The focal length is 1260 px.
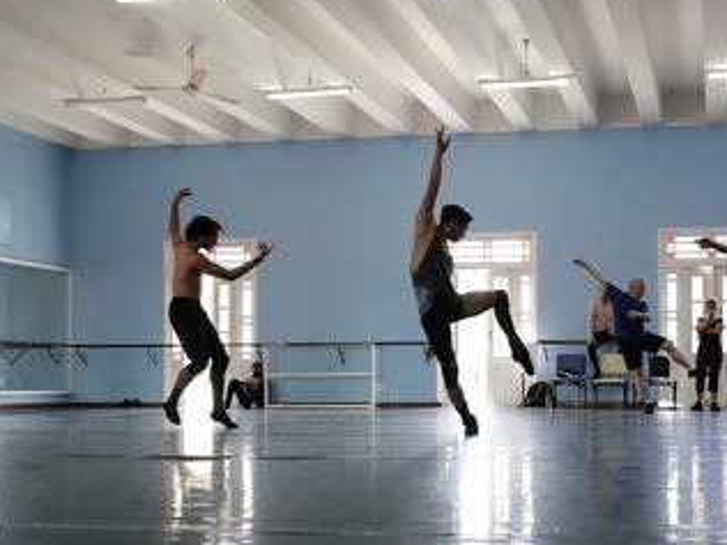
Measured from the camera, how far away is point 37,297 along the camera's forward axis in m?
21.9

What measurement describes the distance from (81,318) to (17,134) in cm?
357

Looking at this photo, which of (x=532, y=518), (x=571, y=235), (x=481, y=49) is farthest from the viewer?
(x=571, y=235)

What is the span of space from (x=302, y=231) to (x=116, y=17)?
749 centimetres

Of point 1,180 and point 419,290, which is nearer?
point 419,290

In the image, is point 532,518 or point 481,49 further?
point 481,49

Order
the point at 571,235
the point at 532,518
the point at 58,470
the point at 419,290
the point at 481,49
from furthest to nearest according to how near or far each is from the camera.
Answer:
the point at 571,235 > the point at 481,49 > the point at 419,290 > the point at 58,470 > the point at 532,518

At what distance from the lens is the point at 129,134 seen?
22703 millimetres

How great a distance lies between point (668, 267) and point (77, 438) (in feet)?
47.0

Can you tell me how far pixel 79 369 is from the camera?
22666mm

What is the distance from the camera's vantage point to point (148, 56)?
53.5ft

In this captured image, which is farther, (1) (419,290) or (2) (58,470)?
(1) (419,290)

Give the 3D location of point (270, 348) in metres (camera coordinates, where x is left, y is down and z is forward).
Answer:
(1.60, 1.31, 21.88)

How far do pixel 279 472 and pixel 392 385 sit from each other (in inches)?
660

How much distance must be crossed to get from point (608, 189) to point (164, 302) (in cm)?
802

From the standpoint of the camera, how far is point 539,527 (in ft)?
8.95

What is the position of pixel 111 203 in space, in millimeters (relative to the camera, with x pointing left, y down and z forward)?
(4543, -1250, 22978)

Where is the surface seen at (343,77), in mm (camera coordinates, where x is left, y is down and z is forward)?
(264, -2656, 17115)

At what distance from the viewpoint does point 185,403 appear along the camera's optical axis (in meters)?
22.0

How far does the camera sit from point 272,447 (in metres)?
6.61

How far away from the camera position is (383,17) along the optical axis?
574 inches

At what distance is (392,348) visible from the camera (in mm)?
21418

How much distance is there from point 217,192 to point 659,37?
348 inches
